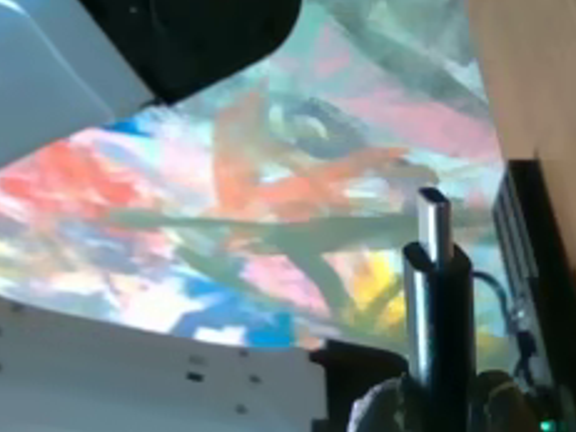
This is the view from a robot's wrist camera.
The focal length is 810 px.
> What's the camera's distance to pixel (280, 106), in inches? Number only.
41.3
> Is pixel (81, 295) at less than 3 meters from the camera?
yes
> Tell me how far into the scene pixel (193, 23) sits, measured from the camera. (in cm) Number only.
24.9
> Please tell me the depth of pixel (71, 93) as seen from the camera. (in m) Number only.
0.268
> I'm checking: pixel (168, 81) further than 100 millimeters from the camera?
yes
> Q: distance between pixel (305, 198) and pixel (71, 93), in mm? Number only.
920
